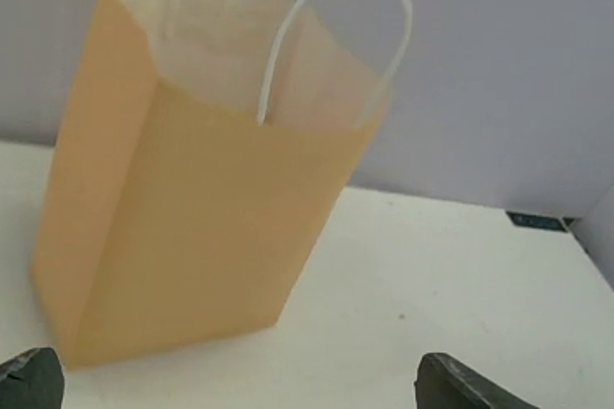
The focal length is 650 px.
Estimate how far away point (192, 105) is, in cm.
36.9
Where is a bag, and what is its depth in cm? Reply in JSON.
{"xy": [222, 120], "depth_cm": 38.1}
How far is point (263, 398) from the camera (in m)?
0.579
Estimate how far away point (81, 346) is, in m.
0.513
